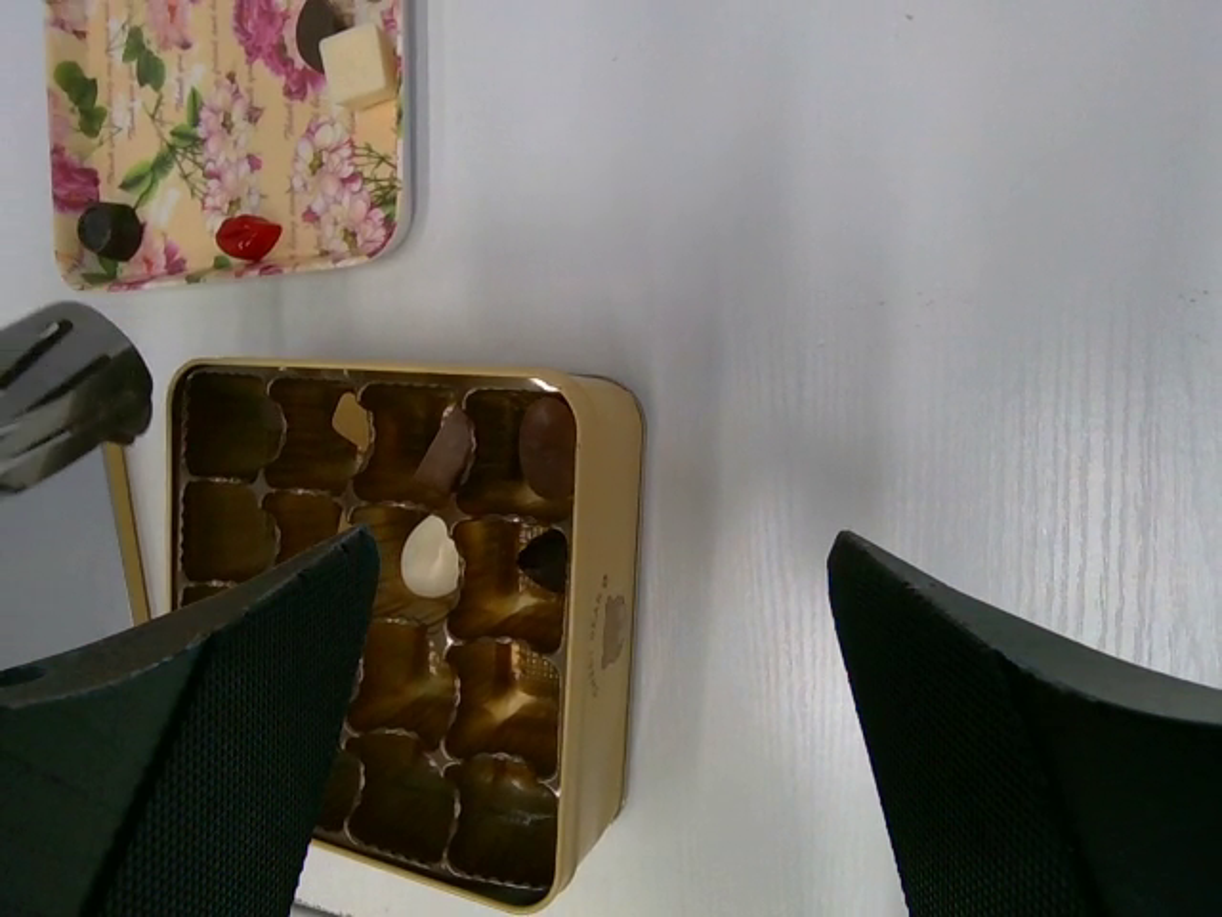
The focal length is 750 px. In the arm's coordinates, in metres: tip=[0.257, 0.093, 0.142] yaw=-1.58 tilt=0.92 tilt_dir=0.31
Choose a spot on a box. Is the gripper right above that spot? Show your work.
Box: pixel (611, 595)
Where the gripper would land: (745, 503)
Error right in the picture: about -0.041 m
Error up in the picture: about -0.031 m
Picture right, in the arm's axes = (cos(yaw), sin(yaw)) = (cos(-1.58), sin(-1.58)) = (-0.009, -1.000)
Picture up, in the arm's axes = (-sin(yaw), cos(yaw)) = (1.000, -0.009)
Move = error right * picture right + error up * picture up = -0.041 * (-0.009, -1.000) + (-0.031) * (1.000, -0.009) = (-0.031, 0.041) m
New position = tip + move = (0.257, 0.093) + (-0.031, 0.041) = (0.226, 0.134) m
Distance to move = sqrt((-0.031)^2 + 0.041^2) = 0.051 m
Lined up (within 0.02 m)? 0.051 >= 0.02, so no
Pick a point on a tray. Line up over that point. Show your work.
Tray: pixel (193, 155)
Where the gripper would land: (745, 503)
Error right in the picture: about -0.260 m
Error up in the picture: about 0.157 m
Picture right, in the arm's axes = (cos(yaw), sin(yaw)) = (cos(-1.58), sin(-1.58)) = (-0.009, -1.000)
Picture up, in the arm's axes = (-sin(yaw), cos(yaw)) = (1.000, -0.009)
Move = error right * picture right + error up * picture up = -0.260 * (-0.009, -1.000) + 0.157 * (1.000, -0.009) = (0.159, 0.259) m
New position = tip + move = (0.257, 0.093) + (0.159, 0.259) = (0.416, 0.352) m
Distance to move = sqrt(0.159^2 + 0.259^2) = 0.304 m
Lined up already (within 0.02 m)? 0.304 >= 0.02, so no
